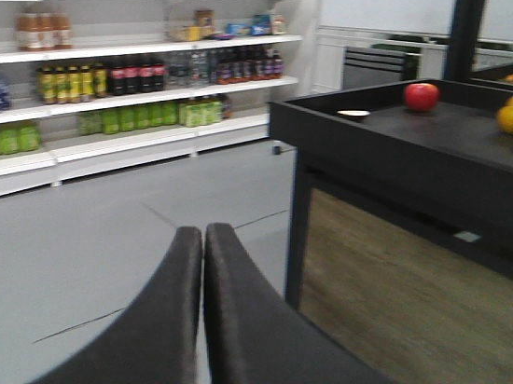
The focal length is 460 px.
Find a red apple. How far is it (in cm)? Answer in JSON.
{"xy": [421, 95], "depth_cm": 138.4}
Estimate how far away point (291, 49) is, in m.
3.572
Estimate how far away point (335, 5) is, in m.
2.829
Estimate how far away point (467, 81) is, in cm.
157.3
